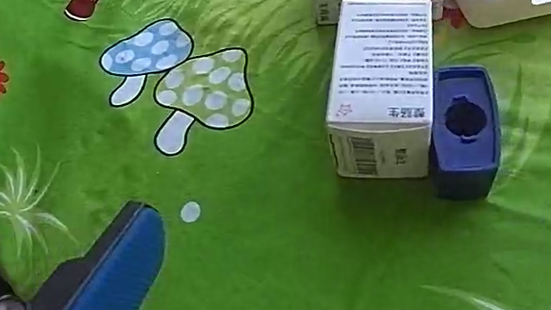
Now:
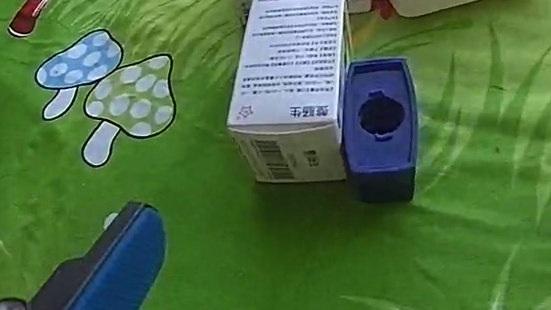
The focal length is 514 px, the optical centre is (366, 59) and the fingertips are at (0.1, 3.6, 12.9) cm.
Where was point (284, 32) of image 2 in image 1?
[376, 35]
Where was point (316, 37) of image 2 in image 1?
[408, 43]
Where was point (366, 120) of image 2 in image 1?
[451, 122]
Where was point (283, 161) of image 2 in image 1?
[373, 157]
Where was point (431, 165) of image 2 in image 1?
[503, 167]
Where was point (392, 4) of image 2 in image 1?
[463, 14]
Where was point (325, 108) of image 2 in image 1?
[422, 110]
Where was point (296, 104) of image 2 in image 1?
[394, 105]
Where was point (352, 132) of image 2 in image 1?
[439, 134]
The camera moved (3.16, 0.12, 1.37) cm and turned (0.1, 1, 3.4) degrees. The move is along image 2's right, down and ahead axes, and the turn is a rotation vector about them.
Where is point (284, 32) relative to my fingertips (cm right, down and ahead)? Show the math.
In image 1: (376, 35)
Lens distortion: small
Corrected for the turn = (376, 35) rotated by (-0.1, -1, -3.4) degrees = (366, 36)
Shift in x = 366 − 284 = 82 px
Pixels from centre = 366 − 366 = 0 px
Depth = (focal length × move right − pixels from centre × move ahead) ÷ shift = (514 × 3.16 − 0 × 1.37) ÷ 82 = (1624.24 − 0) ÷ 82 = 1624.24 ÷ 82 = 19.8 cm
Right of the camera = (x − centre x) × depth ÷ focal length = (284 − 366) × 19.8 ÷ 514 = -3.2 cm
Down from the camera = (y − centre y) × depth ÷ focal length = (32 − 59) × 19.8 ÷ 514 = -1.0 cm
From the fingertips = (right, down, depth) − fingertips = (-3.2, -1.0, 19.8) − (0.1, 3.6, 12.9) = (-3.3, -4.6, 6.9) cm
Would the fingertips close on that exact spot? no
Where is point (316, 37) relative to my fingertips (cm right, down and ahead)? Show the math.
In image 1: (408, 43)
Lens distortion: small
Corrected for the turn = (408, 43) rotated by (-0.1, -1, -3.4) degrees = (398, 42)
Shift in x = 398 − 316 = 82 px
Pixels from centre = 398 − 366 = 32 px
Depth = (focal length × move right − pixels from centre × move ahead) ÷ shift = (514 × 3.16 − 32 × 1.37) ÷ 82 = (1624.24 − 43.84) ÷ 82 = 1580.4 ÷ 82 = 19.3 cm
Right of the camera = (x − centre x) × depth ÷ focal length = (316 − 366) × 19.3 ÷ 514 = -1.9 cm
Down from the camera = (y − centre y) × depth ÷ focal length = (37 − 59) × 19.3 ÷ 514 = -0.8 cm
From the fingertips = (right, down, depth) − fingertips = (-1.9, -0.8, 19.3) − (0.1, 3.6, 12.9) = (-2.0, -4.4, 6.4) cm
Would the fingertips close on that exact spot? no
